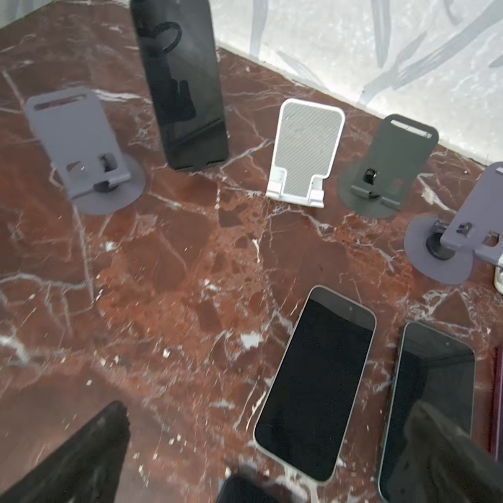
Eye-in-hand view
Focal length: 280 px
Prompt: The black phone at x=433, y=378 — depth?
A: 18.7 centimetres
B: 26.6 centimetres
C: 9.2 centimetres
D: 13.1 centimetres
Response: B

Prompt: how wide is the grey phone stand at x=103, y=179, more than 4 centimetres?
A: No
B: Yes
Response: B

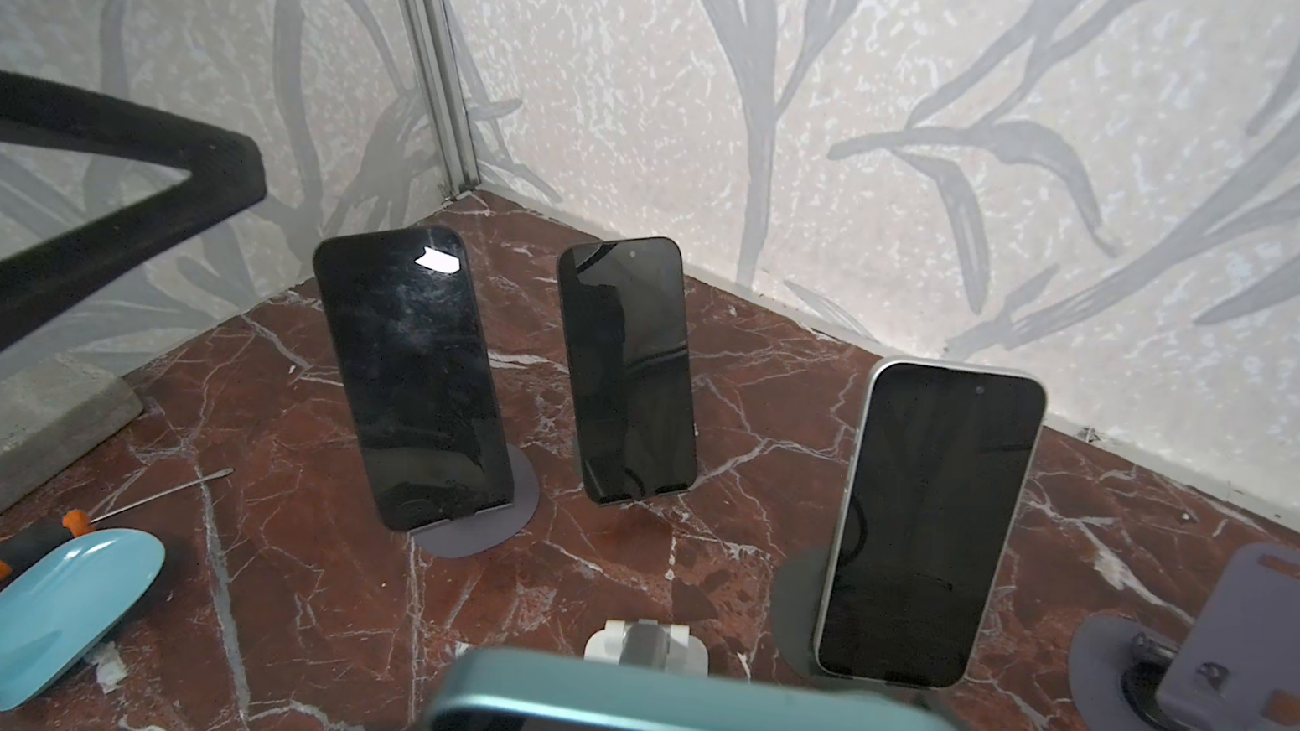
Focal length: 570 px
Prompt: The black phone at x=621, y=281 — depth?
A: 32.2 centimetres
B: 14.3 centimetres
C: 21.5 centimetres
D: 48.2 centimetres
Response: A

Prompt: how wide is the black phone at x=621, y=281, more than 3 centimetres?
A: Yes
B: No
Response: A

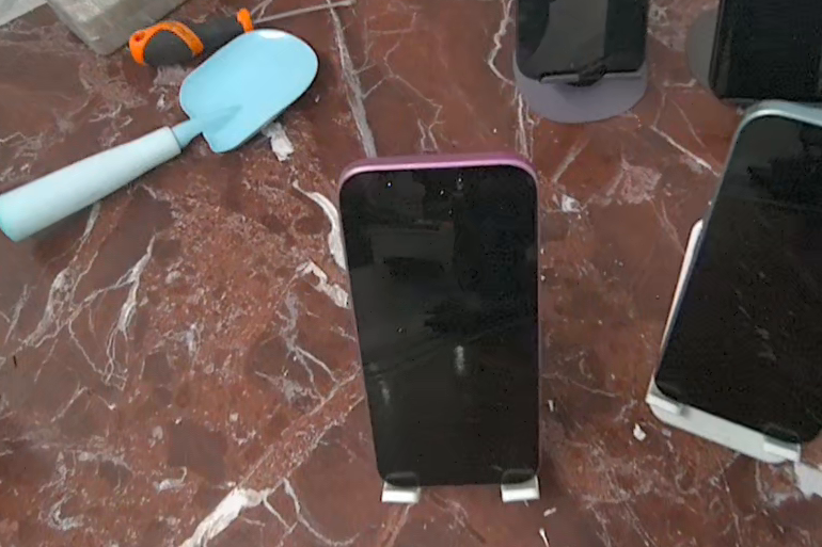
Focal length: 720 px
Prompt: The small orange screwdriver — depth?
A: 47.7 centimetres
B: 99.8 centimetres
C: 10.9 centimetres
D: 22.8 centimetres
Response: A

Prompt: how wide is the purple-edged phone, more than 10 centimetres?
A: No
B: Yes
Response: A

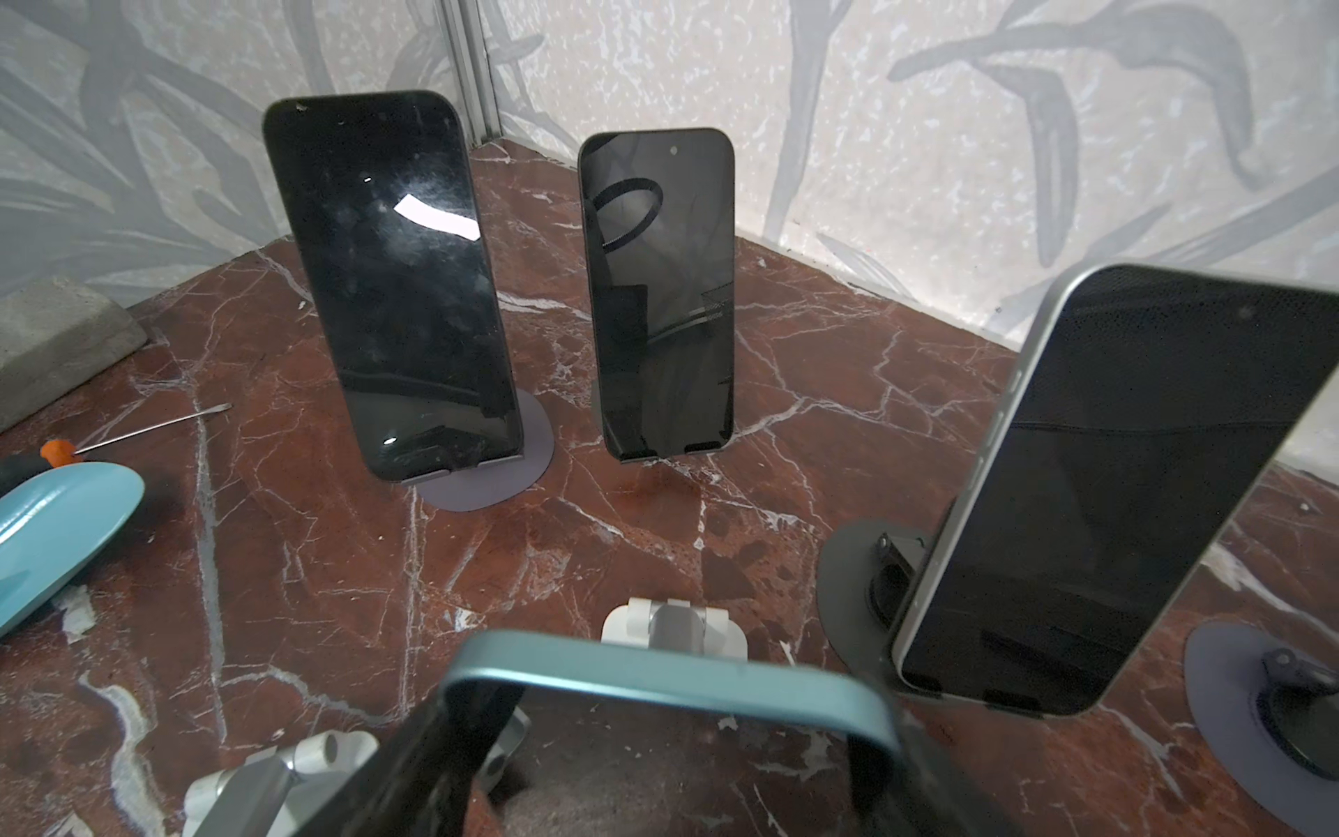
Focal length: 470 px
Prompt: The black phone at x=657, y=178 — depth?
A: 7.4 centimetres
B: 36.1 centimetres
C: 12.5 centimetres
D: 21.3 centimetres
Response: D

